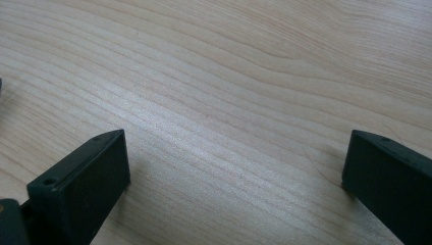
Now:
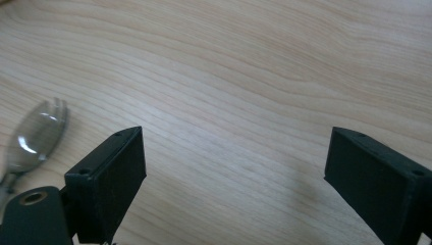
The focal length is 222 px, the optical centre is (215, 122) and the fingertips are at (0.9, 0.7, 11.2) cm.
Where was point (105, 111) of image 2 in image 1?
[52, 86]
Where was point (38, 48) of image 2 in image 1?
out of view
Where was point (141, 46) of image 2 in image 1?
[103, 14]
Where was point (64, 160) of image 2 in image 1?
out of view
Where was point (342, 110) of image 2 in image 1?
[333, 92]
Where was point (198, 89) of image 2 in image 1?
[166, 63]
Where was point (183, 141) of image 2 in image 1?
[144, 122]
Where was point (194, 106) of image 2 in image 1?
[160, 83]
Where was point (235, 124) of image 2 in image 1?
[208, 103]
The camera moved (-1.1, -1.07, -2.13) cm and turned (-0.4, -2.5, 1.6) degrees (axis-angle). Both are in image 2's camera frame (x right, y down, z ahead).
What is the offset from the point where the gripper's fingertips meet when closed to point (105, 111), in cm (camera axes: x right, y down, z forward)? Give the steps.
Match in image 1: (52, 86)
Lens distortion: small
Without the rotation = (52, 86) rotated by (0.4, 2.5, -1.6) degrees = (65, 90)
Parallax in x = 65 - 105 = -40 px
Pixels from centre = 65 - 215 = -150 px
Depth = (focal length × move right - pixels from centre × move ahead) / parallax = (222 × (-1.1) - (-150) × (-2.13)) / (-40) = (-244.2 - 319.5) / (-40) = -563.7 / (-40) = 14.1 cm
Right of the camera = (x - centre x) × depth / focal length = (105 - 215) × 14.1 / 222 = -7.0 cm
Down from the camera = (y - centre y) × depth / focal length = (111 - 122) × 14.1 / 222 = -0.7 cm
Offset = (right, down, depth) - fingertips = (-7.0, -0.7, 14.1) - (0.9, 0.7, 11.2) = (-7.9, -1.4, 2.9) cm
Between the fingers? no
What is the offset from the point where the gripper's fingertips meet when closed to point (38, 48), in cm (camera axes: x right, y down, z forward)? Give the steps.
Match in image 1: out of view, so can't triangulate
Depth by eye ≈ 16.4 cm
Right of the camera = (x - centre x) × depth / focal length = (38 - 215) × 16.4 / 222 = -13.1 cm
Down from the camera = (y - centre y) × depth / focal length = (48 - 122) × 16.4 / 222 = -5.5 cm
Offset = (right, down, depth) - fingertips = (-13.1, -5.5, 16.4) - (0.9, 0.7, 11.2) = (-14.0, -6.2, 5.2) cm
Between the fingers? no
